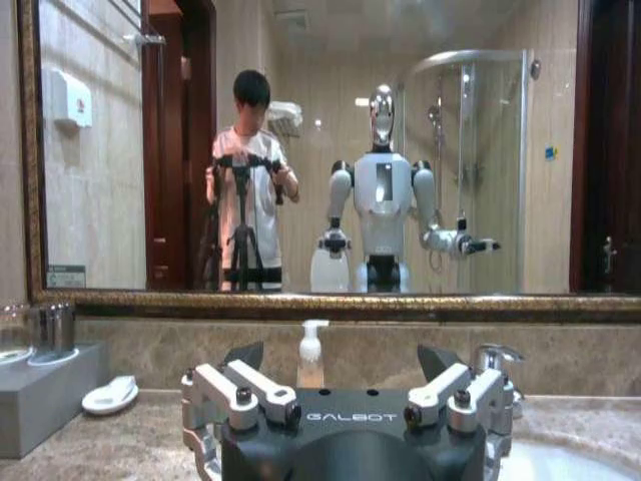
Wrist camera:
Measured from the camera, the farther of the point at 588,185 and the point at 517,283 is the point at 517,283.
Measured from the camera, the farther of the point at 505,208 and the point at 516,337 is the point at 505,208.
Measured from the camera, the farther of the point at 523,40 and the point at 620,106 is the point at 523,40.
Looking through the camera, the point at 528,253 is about 7 feet away.
